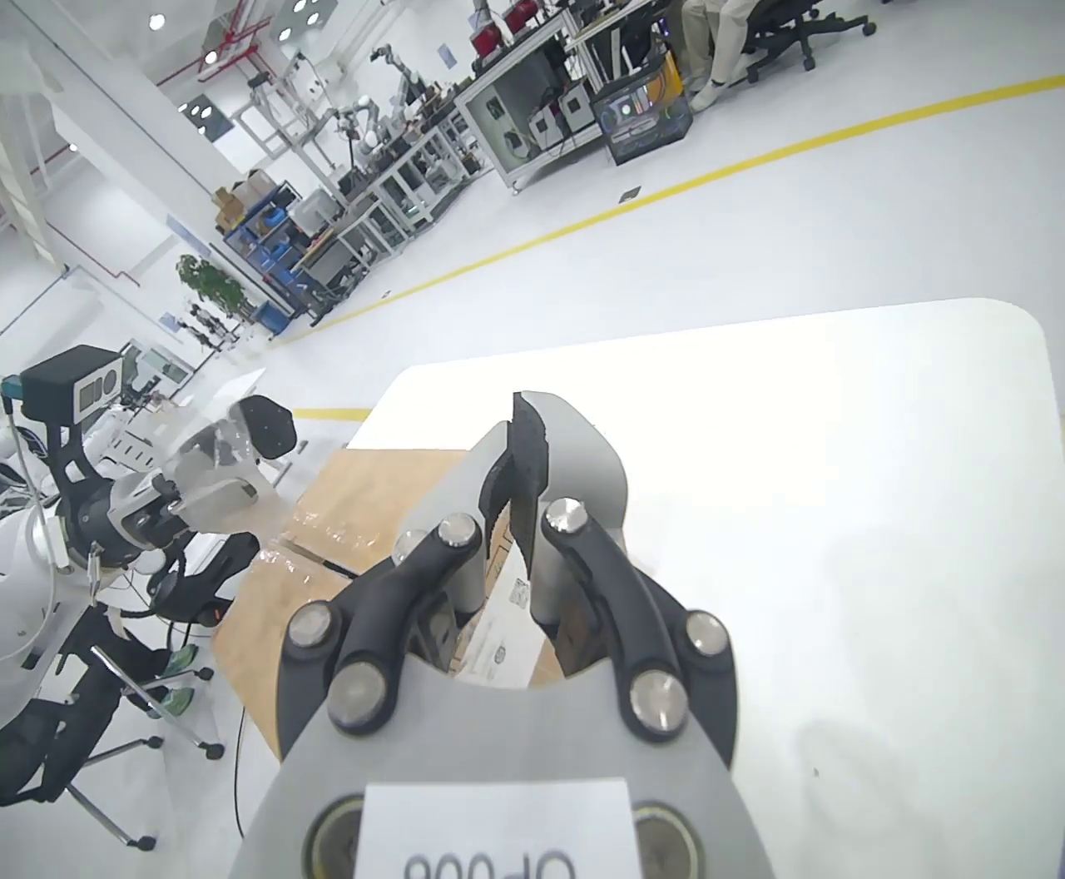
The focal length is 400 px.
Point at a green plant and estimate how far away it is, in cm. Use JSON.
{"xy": [212, 285], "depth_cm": 519.2}
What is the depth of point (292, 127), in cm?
481.6
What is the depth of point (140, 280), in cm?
522.8
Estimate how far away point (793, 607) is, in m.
0.268
